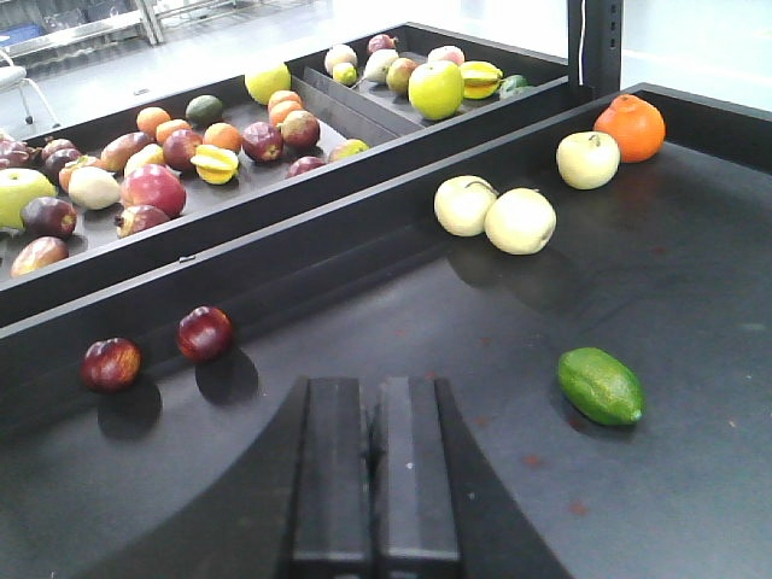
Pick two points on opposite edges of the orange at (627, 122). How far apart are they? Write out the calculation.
Physical size ≈ 9.6 cm
Edges: (610, 105), (657, 152)
Apparent size = sqrt((657 - 610)^2 + (152 - 105)^2) = 66 px
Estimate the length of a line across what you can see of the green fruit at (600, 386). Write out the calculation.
Physical size ≈ 5.3 cm
Edges: (582, 411), (619, 362)
Apparent size = sqrt((619 - 582)^2 + (411 - 362)^2) = 61 px
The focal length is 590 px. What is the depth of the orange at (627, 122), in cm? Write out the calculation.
Depth = focal length * physical size / apparent size = 590 * 9.6 / 66 = 85.8 cm
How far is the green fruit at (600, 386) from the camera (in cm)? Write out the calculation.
Depth = focal length * physical size / apparent size = 590 * 5.3 / 61 = 51.3 cm
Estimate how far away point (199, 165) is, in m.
1.106
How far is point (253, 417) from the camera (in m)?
0.616
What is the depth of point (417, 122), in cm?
118.8
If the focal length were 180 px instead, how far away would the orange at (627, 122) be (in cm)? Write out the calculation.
Depth = focal length * physical size / apparent size = 180 * 9.6 / 66 = 26.2 cm
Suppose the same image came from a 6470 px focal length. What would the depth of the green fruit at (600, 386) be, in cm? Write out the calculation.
Depth = focal length * physical size / apparent size = 6470 * 5.3 / 61 = 562.1 cm
